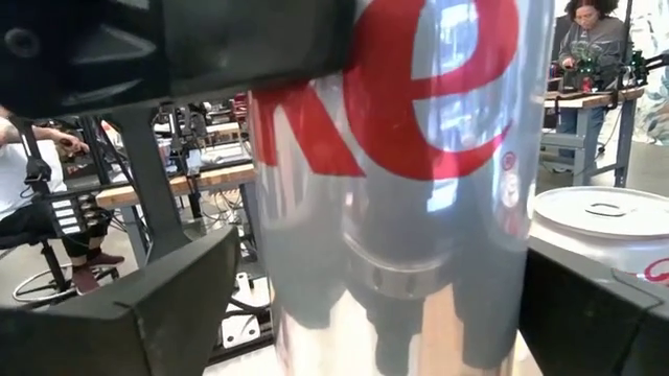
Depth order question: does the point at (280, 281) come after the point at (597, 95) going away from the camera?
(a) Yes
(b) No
b
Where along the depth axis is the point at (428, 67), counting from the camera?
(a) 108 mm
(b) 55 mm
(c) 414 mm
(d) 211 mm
b
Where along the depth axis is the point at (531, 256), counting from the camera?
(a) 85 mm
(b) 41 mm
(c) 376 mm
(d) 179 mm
a
